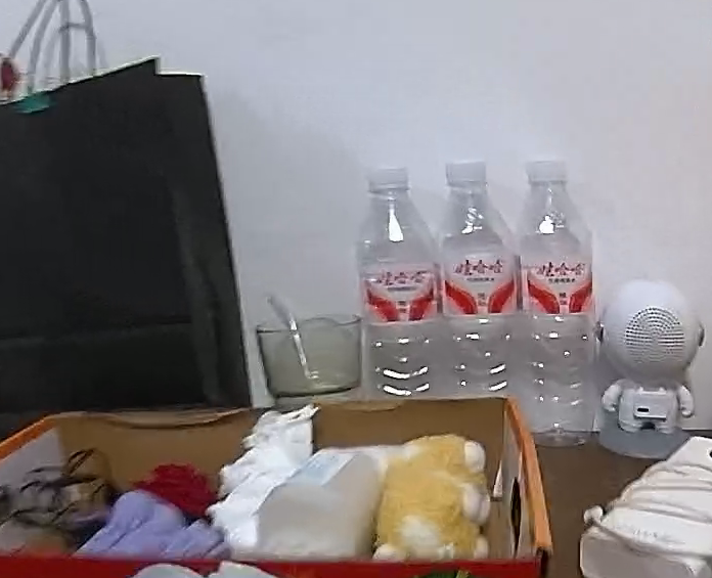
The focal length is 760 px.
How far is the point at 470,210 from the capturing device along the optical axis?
59.5cm

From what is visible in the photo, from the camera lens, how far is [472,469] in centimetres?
41.2

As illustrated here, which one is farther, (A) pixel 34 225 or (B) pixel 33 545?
(A) pixel 34 225

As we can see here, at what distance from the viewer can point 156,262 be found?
0.544 meters

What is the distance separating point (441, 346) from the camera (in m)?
0.591

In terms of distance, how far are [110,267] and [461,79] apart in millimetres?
317

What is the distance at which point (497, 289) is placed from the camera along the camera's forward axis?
575 mm

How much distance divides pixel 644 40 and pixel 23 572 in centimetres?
58.9

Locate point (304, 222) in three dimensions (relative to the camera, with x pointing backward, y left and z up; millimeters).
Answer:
(-642, 42, 56)

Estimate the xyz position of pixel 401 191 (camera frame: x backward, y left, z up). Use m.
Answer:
(-0.596, -0.037, 0.077)

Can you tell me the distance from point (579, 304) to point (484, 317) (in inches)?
2.95

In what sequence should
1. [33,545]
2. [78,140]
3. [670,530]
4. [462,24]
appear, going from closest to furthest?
[670,530] → [33,545] → [78,140] → [462,24]

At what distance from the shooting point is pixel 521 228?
0.595 meters

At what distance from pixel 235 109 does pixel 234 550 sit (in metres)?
0.379

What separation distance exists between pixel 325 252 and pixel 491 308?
0.151 meters

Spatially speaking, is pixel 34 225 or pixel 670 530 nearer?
pixel 670 530

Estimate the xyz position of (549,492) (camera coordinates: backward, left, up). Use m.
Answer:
(-0.493, -0.134, -0.131)

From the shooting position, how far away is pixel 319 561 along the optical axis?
264mm

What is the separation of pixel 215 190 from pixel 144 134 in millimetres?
96

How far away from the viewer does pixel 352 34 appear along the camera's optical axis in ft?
2.015

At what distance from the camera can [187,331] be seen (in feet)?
1.787

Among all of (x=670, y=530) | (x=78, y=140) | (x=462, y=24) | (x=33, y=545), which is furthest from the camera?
(x=462, y=24)
